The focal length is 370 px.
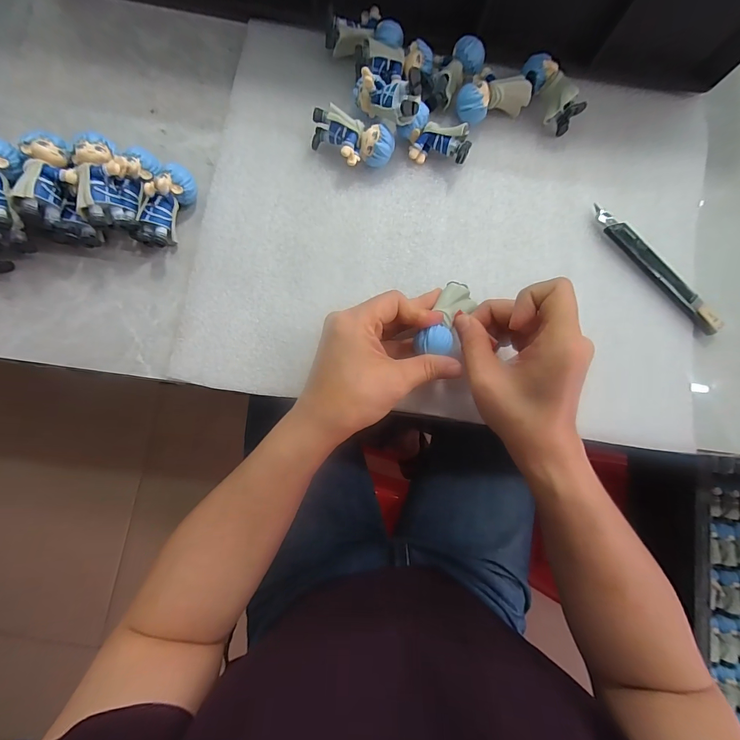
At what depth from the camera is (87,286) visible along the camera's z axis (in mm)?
277

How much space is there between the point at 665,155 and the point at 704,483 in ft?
1.205

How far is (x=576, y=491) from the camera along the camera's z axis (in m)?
0.228

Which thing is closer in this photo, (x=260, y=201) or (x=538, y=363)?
(x=538, y=363)

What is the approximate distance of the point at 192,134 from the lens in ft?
0.999

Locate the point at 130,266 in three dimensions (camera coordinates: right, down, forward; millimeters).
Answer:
(-184, -80, 283)

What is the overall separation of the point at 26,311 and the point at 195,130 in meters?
0.192

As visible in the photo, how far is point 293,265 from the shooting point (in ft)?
0.946

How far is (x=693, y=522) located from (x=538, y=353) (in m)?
0.416

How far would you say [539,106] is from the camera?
12.35 inches

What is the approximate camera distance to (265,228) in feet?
0.949

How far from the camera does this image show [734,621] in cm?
52.6

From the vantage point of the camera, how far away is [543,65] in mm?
302

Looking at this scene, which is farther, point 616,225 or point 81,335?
point 616,225

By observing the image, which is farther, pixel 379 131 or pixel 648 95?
pixel 648 95

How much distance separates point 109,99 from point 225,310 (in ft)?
0.676

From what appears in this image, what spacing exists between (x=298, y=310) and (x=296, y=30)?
0.799ft

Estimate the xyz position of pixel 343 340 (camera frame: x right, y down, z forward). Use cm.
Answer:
(-1.6, -1.8, 22.2)

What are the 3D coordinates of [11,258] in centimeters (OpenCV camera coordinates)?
(-26.4, -8.2, 27.1)

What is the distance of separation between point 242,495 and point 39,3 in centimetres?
43.9

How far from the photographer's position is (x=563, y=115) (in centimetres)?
30.4

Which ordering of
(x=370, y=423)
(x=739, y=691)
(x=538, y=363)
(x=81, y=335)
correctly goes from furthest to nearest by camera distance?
(x=739, y=691)
(x=81, y=335)
(x=370, y=423)
(x=538, y=363)

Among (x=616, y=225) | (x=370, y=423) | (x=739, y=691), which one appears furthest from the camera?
(x=739, y=691)
